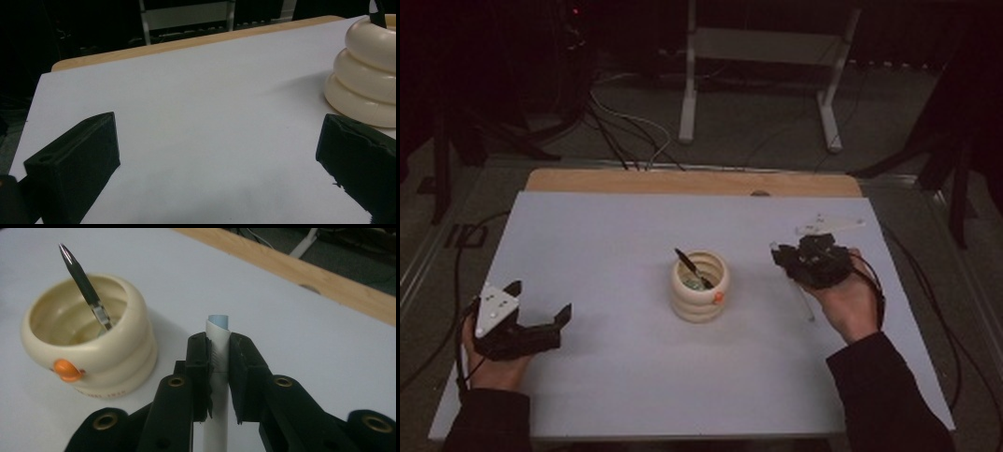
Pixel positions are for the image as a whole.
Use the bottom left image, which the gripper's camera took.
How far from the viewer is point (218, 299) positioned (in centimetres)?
30.9

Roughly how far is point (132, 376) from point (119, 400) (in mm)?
47

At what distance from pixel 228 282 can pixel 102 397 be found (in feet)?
0.80

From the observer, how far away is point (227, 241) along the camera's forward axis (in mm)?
428

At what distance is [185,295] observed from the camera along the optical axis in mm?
312

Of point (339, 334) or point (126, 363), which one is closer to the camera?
point (126, 363)

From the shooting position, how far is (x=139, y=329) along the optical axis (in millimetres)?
173

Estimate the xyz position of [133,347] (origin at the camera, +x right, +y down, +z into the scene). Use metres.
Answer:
(-0.054, 0.007, 0.173)

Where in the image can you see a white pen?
(216, 363)

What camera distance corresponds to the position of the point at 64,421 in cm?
21.1

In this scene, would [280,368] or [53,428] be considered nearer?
[53,428]

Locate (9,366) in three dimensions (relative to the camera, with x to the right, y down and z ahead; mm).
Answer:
(-227, 32, 243)

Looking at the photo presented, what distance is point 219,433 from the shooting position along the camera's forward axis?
92mm

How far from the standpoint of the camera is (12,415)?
0.21 m

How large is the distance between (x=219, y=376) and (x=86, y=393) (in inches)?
6.63

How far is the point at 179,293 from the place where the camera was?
0.31 meters

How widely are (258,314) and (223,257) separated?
0.14 meters

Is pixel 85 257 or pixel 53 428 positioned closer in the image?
pixel 53 428
